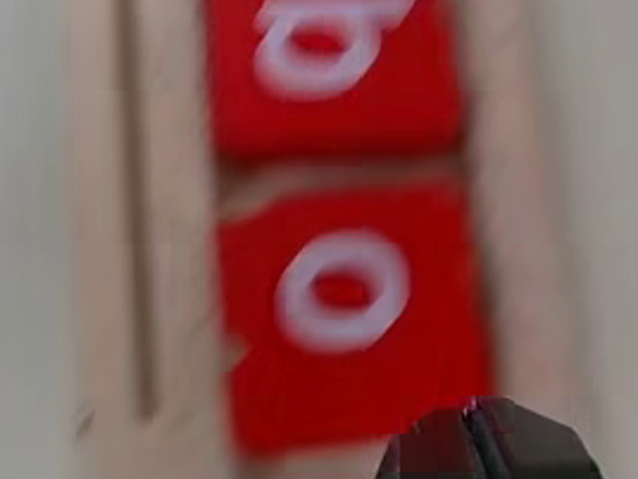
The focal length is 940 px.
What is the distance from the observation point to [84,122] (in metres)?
0.124

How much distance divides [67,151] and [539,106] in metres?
0.065

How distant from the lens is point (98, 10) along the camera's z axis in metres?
0.127

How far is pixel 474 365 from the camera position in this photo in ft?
0.359

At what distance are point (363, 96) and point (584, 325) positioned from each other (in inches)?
1.64

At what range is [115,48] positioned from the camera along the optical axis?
125 millimetres

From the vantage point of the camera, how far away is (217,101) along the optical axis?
0.120m

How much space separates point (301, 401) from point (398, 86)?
0.040 metres

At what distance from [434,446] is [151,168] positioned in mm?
57

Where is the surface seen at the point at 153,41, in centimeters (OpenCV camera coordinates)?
(-2.0, -2.4, 12.4)

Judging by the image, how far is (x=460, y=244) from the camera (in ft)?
0.370

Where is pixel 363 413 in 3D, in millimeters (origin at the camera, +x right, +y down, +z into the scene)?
(5, 20, 108)

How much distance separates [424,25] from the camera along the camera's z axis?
121mm

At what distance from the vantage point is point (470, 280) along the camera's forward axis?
11.2cm

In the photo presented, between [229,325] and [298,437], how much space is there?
0.051 feet

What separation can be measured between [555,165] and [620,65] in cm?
1.8

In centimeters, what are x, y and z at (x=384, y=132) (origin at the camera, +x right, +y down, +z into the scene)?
(0.8, -1.3, 11.7)

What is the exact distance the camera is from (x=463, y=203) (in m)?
0.116
